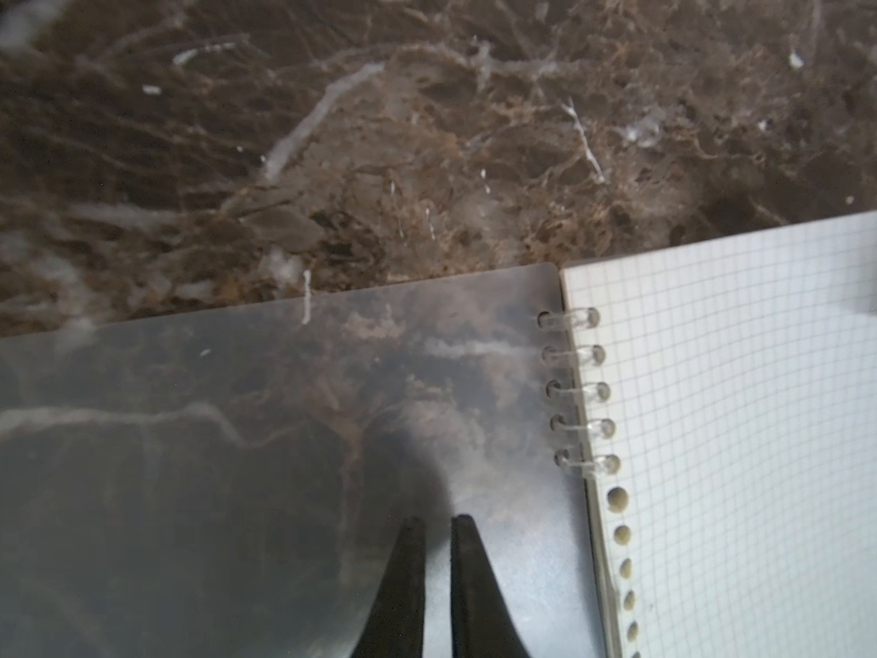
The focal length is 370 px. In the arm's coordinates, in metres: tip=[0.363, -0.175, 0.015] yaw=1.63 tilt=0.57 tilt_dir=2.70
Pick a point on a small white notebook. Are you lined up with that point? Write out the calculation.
Small white notebook: at (778, 341)
Spot straight below the gripper: (431, 526)
Offset right in the image ≈ 0.127 m
Offset up in the image ≈ 0.046 m
Image right, in the arm's axes = (cos(yaw), sin(yaw)) = (cos(1.63), sin(1.63)) = (-0.059, 0.998)
Image up, in the arm's axes = (-sin(yaw), cos(yaw)) = (-0.998, -0.059)
Move = offset right · image right + offset up · image up = 0.127 · (-0.059, 0.998) + 0.046 · (-0.998, -0.059) = (-0.053, 0.124) m
Target = tip + move = (0.363, -0.175) + (-0.053, 0.124) = (0.310, -0.051) m
Distance to move = √((-0.053)² + 0.124²) = 0.135 m
Lined up (within 0.02 m)? 0.135 ≥ 0.02, so no
